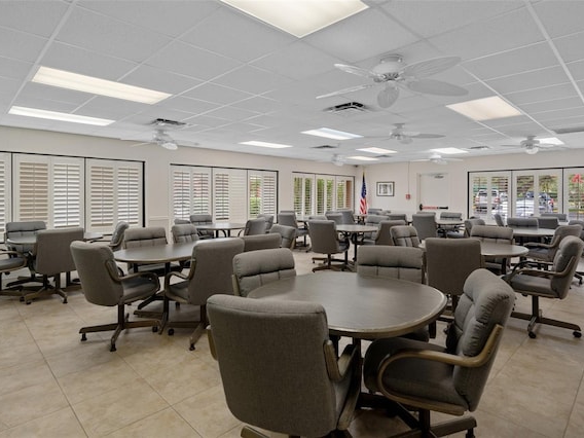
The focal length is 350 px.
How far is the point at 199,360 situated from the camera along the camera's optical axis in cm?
286

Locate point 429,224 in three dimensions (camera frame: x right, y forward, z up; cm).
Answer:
(276, 697, -11)

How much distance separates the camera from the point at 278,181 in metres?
10.3

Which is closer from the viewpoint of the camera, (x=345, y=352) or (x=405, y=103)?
(x=345, y=352)

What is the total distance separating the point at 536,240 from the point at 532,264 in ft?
3.71

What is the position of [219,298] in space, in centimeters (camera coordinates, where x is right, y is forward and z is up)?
(-28, 133, -31)

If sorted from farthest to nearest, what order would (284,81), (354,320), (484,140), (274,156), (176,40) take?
(274,156) → (484,140) → (284,81) → (176,40) → (354,320)

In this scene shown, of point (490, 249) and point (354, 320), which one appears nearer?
point (354, 320)

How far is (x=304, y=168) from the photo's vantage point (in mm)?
11050

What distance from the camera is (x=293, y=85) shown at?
150 inches

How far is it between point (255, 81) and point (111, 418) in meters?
3.19

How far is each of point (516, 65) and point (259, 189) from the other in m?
7.32

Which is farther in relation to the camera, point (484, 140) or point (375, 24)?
point (484, 140)

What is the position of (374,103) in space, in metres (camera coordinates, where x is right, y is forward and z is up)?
(1.08, 4.53, 1.51)

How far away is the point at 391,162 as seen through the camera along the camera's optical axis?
39.7 feet

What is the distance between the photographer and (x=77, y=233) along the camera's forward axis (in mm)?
4487

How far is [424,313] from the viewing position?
1.75 m

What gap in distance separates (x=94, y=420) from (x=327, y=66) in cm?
327

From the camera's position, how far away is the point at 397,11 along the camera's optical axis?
7.56 feet

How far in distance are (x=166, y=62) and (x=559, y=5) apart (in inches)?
119

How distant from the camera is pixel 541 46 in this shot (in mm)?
2829

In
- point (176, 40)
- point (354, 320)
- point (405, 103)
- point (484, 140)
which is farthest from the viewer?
point (484, 140)

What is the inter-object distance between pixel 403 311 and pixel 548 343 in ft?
7.74
